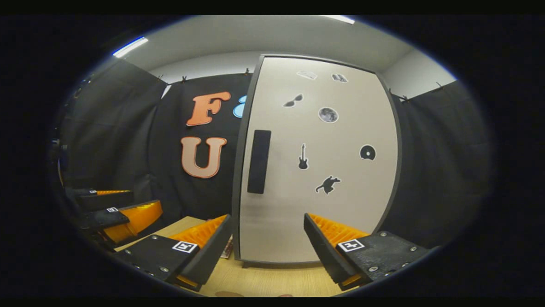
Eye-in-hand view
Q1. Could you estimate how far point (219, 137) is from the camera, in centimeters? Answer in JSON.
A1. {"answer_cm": 80.4}

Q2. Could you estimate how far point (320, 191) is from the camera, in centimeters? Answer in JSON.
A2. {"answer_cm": 28.0}

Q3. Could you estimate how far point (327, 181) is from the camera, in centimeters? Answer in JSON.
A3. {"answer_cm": 28.2}

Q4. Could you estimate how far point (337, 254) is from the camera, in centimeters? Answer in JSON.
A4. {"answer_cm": 5.9}

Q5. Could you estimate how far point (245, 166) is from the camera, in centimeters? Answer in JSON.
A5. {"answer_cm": 29.4}

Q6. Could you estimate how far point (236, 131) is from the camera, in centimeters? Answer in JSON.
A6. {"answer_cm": 80.4}

